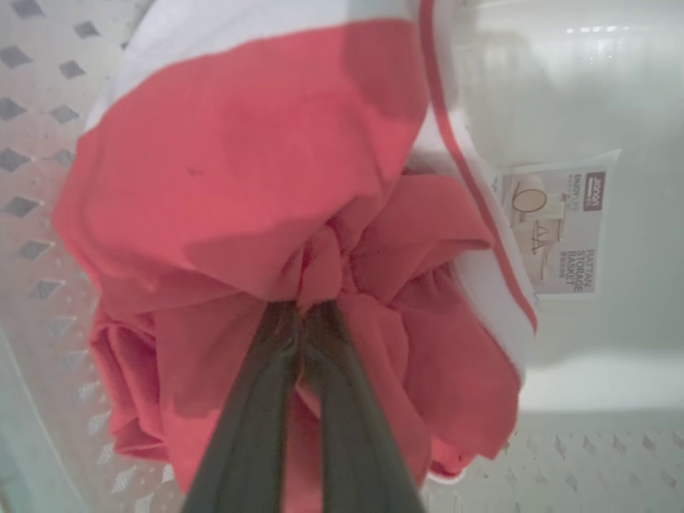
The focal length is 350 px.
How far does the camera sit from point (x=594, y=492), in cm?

Close to 16.2 centimetres.

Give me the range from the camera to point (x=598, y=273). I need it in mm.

Point (x=598, y=273) sits about 164 millimetres away.

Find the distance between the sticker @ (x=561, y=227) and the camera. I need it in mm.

The camera is 161 millimetres from the sticker @ (x=561, y=227).

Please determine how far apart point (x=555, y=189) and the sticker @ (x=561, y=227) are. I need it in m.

Approximately 0.018 metres.

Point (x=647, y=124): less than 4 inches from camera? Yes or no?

no

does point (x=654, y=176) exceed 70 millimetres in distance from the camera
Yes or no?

yes

